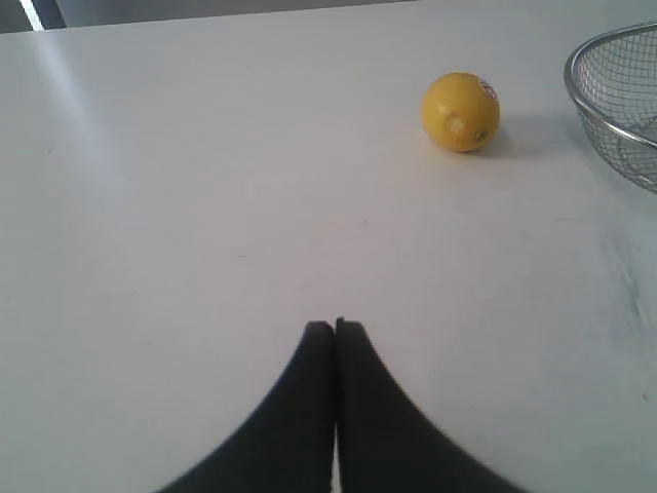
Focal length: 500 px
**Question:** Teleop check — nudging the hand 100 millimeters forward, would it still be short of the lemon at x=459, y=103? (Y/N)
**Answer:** Y

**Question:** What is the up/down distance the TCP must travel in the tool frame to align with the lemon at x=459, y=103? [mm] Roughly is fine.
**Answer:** About 25 millimeters up.

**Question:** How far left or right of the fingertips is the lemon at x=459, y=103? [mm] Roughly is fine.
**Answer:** Just about 93 millimeters to the right.

